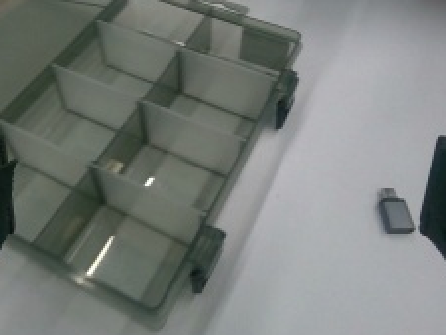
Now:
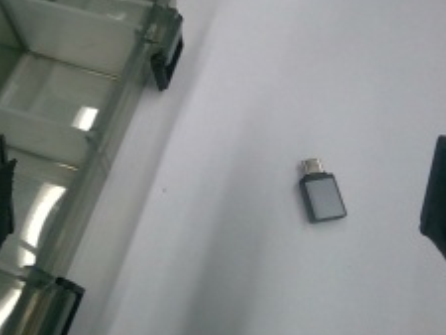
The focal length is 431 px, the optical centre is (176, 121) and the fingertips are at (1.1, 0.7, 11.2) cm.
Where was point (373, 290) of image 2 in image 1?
[435, 286]
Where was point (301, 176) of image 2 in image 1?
[379, 199]
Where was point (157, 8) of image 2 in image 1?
[284, 70]
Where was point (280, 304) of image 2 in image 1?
[362, 285]
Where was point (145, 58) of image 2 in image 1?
[274, 102]
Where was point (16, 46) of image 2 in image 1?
[176, 88]
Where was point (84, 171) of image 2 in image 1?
[234, 164]
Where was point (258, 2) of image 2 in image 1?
[349, 79]
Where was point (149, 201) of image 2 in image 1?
[266, 202]
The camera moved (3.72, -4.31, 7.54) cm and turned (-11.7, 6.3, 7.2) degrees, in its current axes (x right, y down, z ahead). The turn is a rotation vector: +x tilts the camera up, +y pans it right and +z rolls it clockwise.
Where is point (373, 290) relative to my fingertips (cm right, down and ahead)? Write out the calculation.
Match in image 1: (435, 286)
Lens distortion: small
Without the rotation = (435, 286) rotated by (11.7, -6.3, -7.2) degrees = (376, 158)
Parallax in y = 158 - 290 = -132 px
Pixels from centre = 158 - 121 = 37 px
Depth = (focal length * move down - pixels from centre * move ahead) / parallax = (431 * (-4.31) - 37 * 7.54) / (-132) = (-1857.61 - 278.98) / (-132) = -2136.59 / (-132) = 16.2 cm
Right of the camera = (x - centre x) * depth / focal length = (373 - 176) * 16.2 / 431 = 7.4 cm
Down from the camera = (y - centre y) * depth / focal length = (290 - 121) * 16.2 / 431 = 6.4 cm
Offset = (right, down, depth) - fingertips = (7.4, 6.4, 16.2) - (1.1, 0.7, 11.2) = (6.3, 5.7, 5.0) cm
Would the fingertips close on that exact spot? no
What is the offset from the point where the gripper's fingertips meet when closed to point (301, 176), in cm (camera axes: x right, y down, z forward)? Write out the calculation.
Match in image 1: (379, 199)
Lens distortion: small
Without the rotation = (379, 199) rotated by (11.7, -6.3, -7.2) degrees = (324, 87)
Parallax in y = 87 - 176 = -89 px
Pixels from centre = 87 - 121 = -34 px
Depth = (focal length * move down - pixels from centre * move ahead) / parallax = (431 * (-4.31) - (-34) * 7.54) / (-89) = (-1857.61 - (-256.36)) / (-89) = -1601.25 / (-89) = 18.0 cm
Right of the camera = (x - centre x) * depth / focal length = (301 - 176) * 18.0 / 431 = 5.2 cm
Down from the camera = (y - centre y) * depth / focal length = (176 - 121) * 18.0 / 431 = 2.3 cm
Offset = (right, down, depth) - fingertips = (5.2, 2.3, 18.0) - (1.1, 0.7, 11.2) = (4.1, 1.6, 6.8) cm
Would the fingertips close on that exact spot? no
